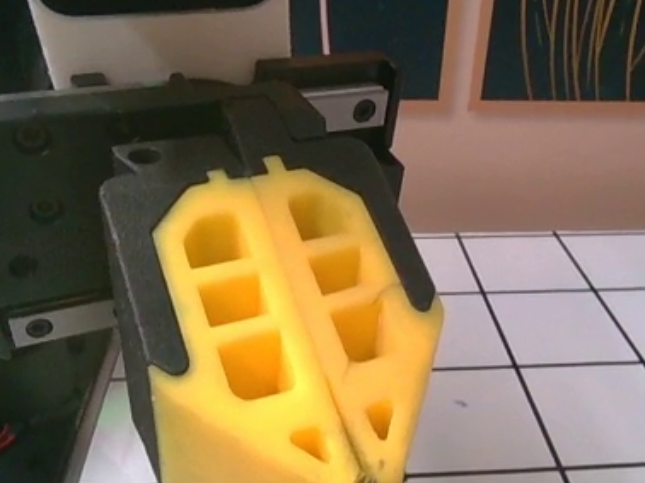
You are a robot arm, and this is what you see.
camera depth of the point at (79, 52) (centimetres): 13.5
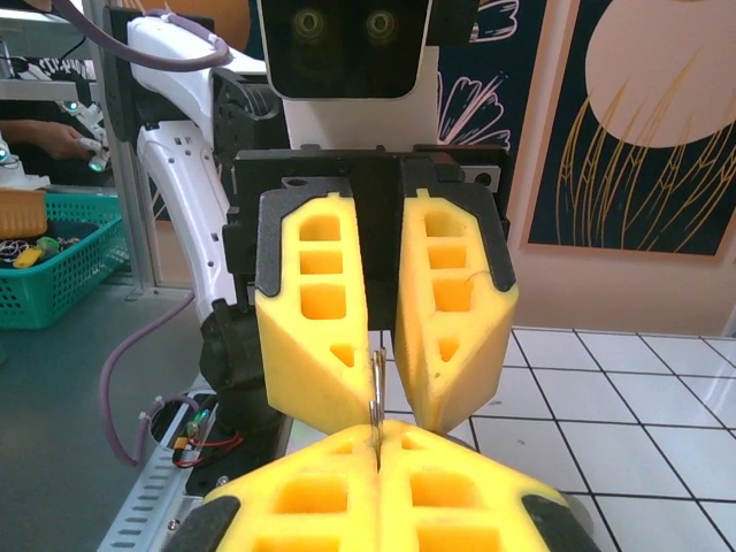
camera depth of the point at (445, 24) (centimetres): 12.5
